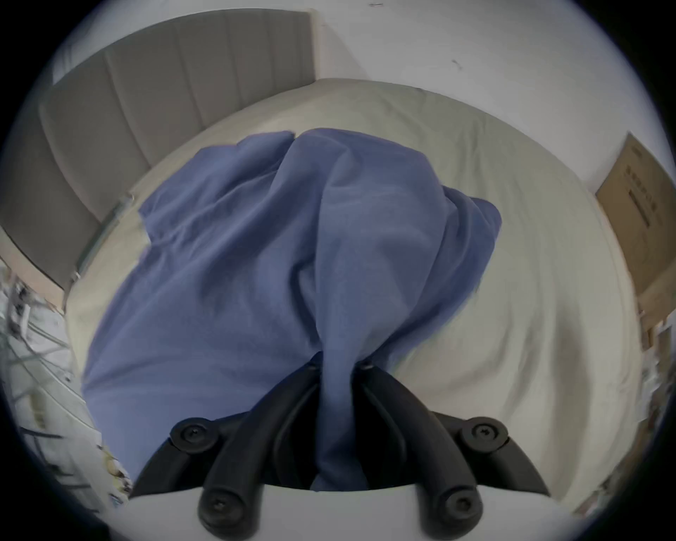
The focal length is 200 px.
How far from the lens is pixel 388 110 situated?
0.31 m

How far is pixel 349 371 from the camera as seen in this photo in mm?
87

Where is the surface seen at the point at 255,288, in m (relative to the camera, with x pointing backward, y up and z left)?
(-0.128, -0.012, 0.056)

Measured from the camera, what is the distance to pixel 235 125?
294 mm

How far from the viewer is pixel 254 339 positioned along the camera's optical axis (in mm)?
113

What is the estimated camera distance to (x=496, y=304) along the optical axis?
118mm

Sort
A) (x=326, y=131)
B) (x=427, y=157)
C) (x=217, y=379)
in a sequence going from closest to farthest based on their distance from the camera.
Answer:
(x=217, y=379), (x=326, y=131), (x=427, y=157)

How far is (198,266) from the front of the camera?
4.91 inches

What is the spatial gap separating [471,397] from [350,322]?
0.305 ft

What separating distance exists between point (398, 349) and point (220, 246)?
140 millimetres

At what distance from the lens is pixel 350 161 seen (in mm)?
153

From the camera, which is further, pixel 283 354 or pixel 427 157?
pixel 427 157

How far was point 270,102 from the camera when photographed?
14.85 inches

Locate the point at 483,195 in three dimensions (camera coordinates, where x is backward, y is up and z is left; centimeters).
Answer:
(-17.8, 8.6, -16.4)

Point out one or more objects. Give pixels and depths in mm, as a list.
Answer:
- blue shirt (255, 255): 139 mm

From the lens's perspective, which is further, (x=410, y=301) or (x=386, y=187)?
(x=386, y=187)

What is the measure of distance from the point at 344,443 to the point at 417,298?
92 millimetres

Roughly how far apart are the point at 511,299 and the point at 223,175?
0.29 m
